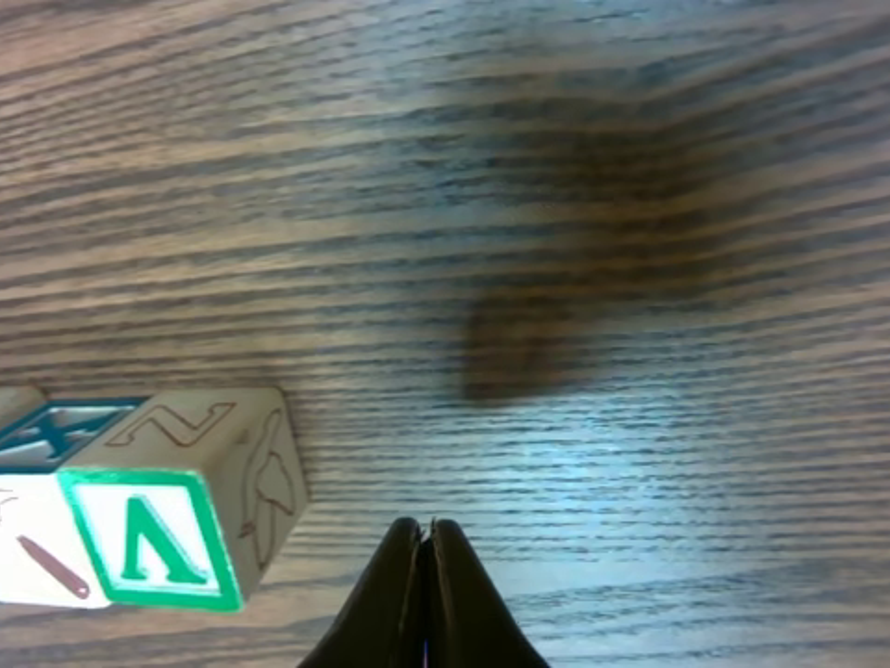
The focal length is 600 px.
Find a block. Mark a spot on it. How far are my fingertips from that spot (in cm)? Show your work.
Where the fingertips would meet: pixel (421, 552), depth ≈ 9.5 cm
Block: pixel (182, 485), depth ≈ 9.8 cm
Ahead = object depth - fingertip depth = 9.8 - 9.5 = 0.3 cm
Right of the fingertips ≈ -3.9 cm
Down from the fingertips ≈ -1.0 cm
Total distance = √(ahead² + right² + down²) = √(0.3² + (-3.9)² + (-1.0)²) = 4.0 cm
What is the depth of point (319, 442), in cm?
12.6
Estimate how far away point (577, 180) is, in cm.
9.6
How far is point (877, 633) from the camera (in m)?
0.113
